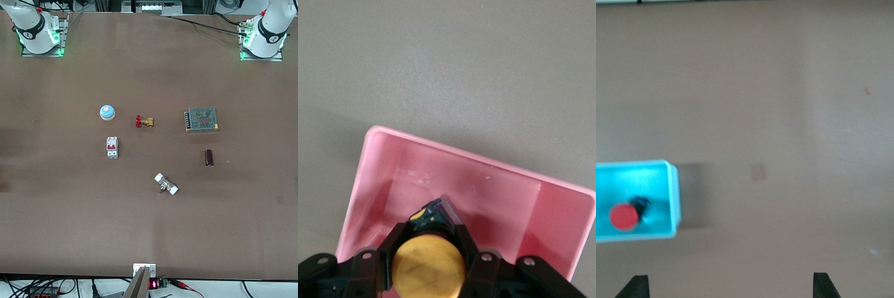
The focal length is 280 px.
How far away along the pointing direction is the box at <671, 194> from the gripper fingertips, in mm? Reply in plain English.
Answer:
The along-axis distance from the fingertips to the box at <671, 194> works out to 240 mm.
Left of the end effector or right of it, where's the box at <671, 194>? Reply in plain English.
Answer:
With respect to the fingers, the box at <671, 194> is located on the left.
